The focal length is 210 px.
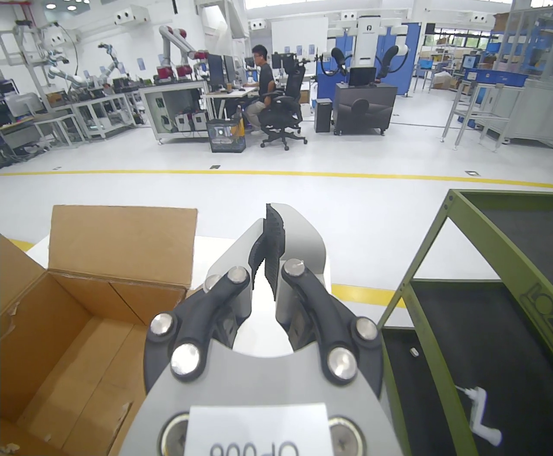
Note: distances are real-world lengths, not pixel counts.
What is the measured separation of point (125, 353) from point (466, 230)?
71.5cm

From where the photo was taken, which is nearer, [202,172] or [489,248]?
[489,248]

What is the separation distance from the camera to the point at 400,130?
3.362 meters

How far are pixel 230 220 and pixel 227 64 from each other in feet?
8.974

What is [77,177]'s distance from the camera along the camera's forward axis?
8.907 feet

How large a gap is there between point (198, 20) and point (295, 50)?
2.410 m

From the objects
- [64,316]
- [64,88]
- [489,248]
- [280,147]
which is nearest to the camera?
[489,248]

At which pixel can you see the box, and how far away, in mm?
[78,302], 411 mm

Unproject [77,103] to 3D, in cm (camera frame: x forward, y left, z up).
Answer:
(356.6, 347.9, 212.1)

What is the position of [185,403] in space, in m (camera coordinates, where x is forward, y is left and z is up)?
(0.049, 0.020, -0.046)

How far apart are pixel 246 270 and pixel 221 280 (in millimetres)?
11

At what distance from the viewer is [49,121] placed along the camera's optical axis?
3.472 meters

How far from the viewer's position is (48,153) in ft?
12.368

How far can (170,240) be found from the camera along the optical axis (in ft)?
1.044

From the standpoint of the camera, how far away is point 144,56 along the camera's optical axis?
472.9 centimetres

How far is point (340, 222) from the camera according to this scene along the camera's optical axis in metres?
1.605

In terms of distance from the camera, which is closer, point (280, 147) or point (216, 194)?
point (216, 194)

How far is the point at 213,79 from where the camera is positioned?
9.368 ft
